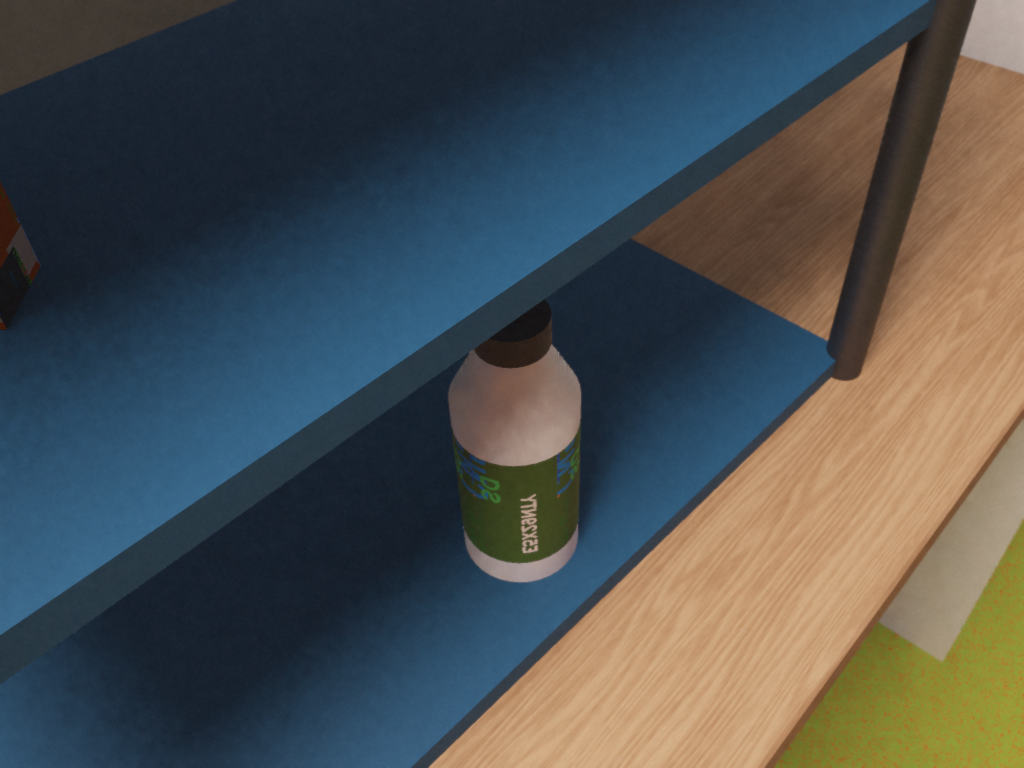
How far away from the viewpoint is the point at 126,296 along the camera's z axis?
268mm

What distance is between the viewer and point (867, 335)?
1.671ft

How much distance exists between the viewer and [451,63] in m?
0.356

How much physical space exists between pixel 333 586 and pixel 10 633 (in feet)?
0.800

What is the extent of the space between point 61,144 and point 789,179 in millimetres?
489

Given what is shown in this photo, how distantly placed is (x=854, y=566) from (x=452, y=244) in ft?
0.898

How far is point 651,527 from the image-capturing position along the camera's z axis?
1.484ft

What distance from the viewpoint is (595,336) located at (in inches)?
21.48

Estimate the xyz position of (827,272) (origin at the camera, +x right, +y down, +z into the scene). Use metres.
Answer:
(0.195, -0.069, 0.598)

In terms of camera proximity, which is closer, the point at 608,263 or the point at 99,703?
the point at 99,703

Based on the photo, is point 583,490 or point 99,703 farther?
point 583,490

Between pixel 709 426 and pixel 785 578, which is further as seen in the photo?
pixel 709 426

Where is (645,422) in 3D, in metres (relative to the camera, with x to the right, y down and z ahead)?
(0.069, 0.020, 0.499)

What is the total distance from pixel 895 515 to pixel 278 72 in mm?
343

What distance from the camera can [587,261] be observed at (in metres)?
0.288

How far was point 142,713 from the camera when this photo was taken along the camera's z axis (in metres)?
0.396

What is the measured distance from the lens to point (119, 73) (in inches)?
14.18

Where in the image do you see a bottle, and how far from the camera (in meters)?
(518, 450), 0.370 meters
